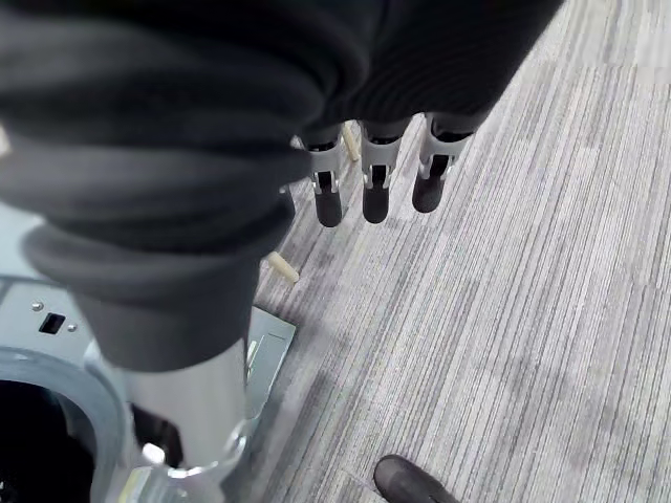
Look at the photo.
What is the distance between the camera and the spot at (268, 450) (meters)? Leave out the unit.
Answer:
0.59
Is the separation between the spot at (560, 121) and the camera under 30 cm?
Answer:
no
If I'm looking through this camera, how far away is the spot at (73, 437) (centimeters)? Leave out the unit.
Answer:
36
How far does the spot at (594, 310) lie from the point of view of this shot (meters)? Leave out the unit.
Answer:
0.53
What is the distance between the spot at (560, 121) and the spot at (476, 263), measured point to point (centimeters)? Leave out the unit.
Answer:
35
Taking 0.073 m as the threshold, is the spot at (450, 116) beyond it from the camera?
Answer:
yes
